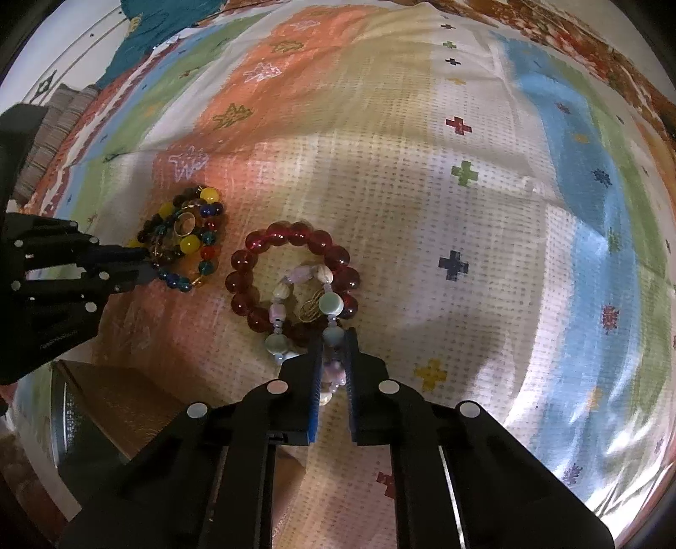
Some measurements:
**Find the depth of point (187, 321). Reply in plain English.**
Somewhere near 137 mm.

**Report the depth value at point (240, 102). Reply in plain English.**
Somewhere near 186 mm.

**Okay, point (220, 380) versus point (373, 489): which one's closer to the camera? Reply in plain English.**
Going with point (373, 489).

**depth from camera for point (320, 479)
Reply in plain English.**
Roughly 104 mm from the viewpoint.

**Estimate how far point (220, 380) lies from point (394, 275) in the physical scene. Reply in plain English.**
That's roughly 110 mm.

